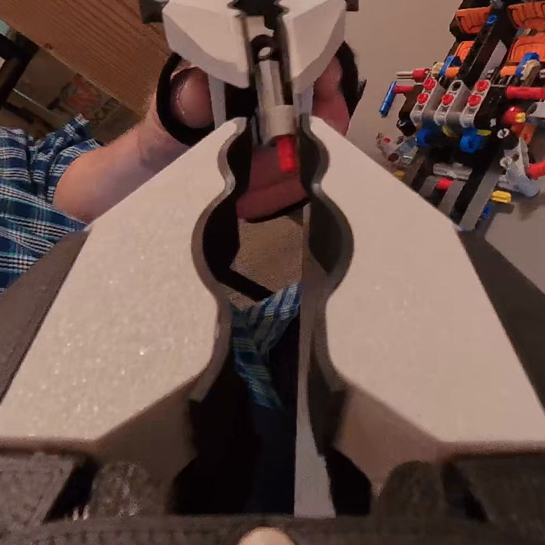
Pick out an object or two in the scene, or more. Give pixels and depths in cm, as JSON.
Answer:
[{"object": "chassis", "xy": [539, 42], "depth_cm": 25.5}]

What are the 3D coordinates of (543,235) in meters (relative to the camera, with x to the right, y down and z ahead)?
(0.114, -0.018, 0.237)

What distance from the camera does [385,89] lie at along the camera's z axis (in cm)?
36.2

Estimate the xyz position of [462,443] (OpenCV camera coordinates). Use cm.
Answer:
(2.1, 1.8, 6.8)

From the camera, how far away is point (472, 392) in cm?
7.2

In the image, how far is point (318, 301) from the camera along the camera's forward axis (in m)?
0.324

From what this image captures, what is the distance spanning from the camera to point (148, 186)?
0.338ft

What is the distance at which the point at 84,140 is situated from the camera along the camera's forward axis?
1.633ft

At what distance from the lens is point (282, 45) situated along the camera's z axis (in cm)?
15.0

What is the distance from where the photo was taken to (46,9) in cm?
58.9

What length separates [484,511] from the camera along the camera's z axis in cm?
6.3
